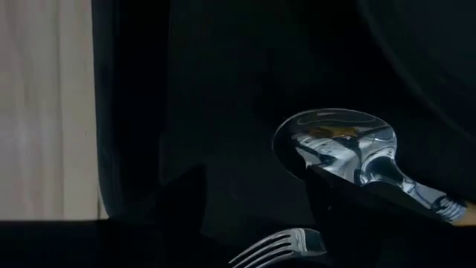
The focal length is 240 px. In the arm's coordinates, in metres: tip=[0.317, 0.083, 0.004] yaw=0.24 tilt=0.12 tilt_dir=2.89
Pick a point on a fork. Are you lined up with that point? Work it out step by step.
Fork: pixel (294, 243)
Going straight down, the gripper lands at: (263, 163)
Gap right in the image ≈ 0.020 m
Gap up in the image ≈ -0.049 m
Image right, in the arm's axes = (cos(yaw), sin(yaw)) = (cos(0.24), sin(0.24)) = (0.971, 0.238)
Image up, in the arm's axes = (-sin(yaw), cos(yaw)) = (-0.238, 0.971)
Move = gap right × image right + gap up × image up = 0.020 × (0.971, 0.238) + (-0.049) × (-0.238, 0.971) = (0.031, -0.043) m
New position = tip + move = (0.317, 0.083) + (0.031, -0.043) = (0.348, 0.040) m
Length of the move = √(0.031² + (-0.043)²) = 0.053 m
Lined up (within 0.02 m)? 0.053 ≥ 0.02, so no
